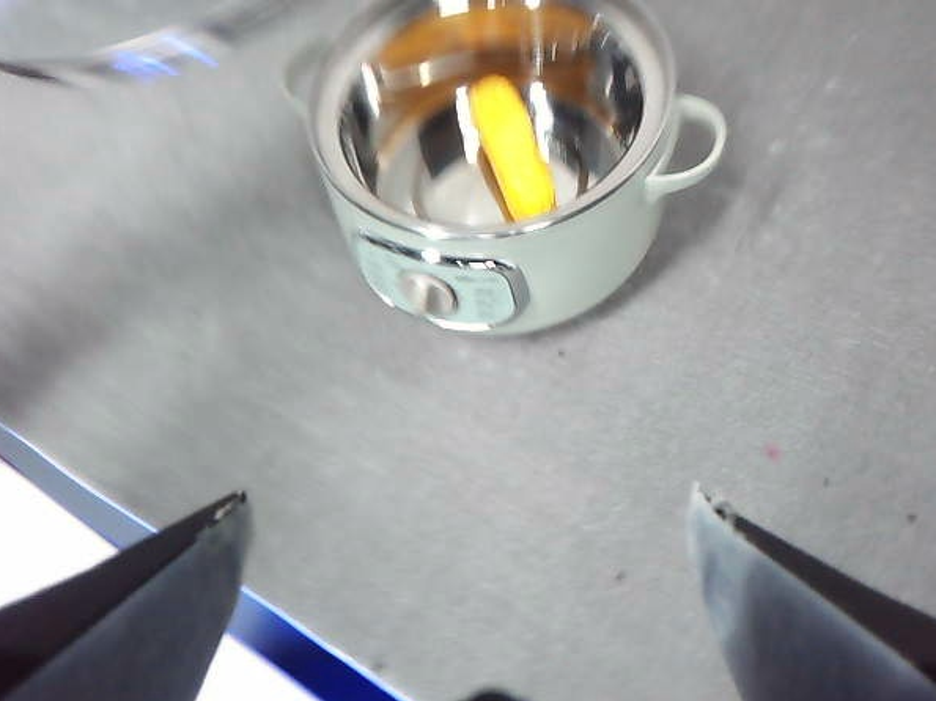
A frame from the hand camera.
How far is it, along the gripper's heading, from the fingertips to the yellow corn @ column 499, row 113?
42.0cm
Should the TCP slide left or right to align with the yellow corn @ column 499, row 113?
right
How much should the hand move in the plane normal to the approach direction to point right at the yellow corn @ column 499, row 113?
right 1.3cm and up 6.3cm
